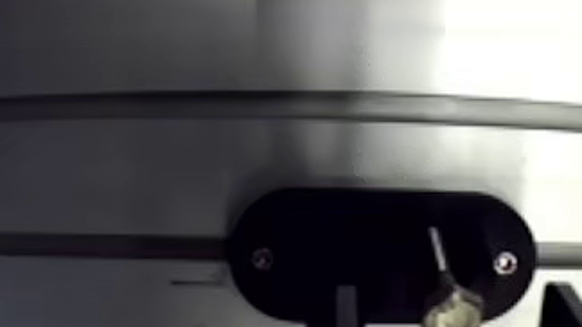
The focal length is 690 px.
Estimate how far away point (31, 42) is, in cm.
21.6
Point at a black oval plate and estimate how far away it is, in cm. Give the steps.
Pixel: (376, 256)
Endpoints: (225, 251), (535, 262)
Apparent span = √((535 − 225)² + (262 − 251)²) = 310 px
True span ≈ 10.5 cm
Depth = focal length × true span ÷ apparent span = 690 × 10.5 ÷ 310 = 23.4 cm
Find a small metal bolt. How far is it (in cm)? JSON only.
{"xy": [448, 299], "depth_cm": 18.9}
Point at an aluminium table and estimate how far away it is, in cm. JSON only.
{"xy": [115, 151], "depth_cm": 22.7}
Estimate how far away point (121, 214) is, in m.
0.233
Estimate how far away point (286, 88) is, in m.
0.222
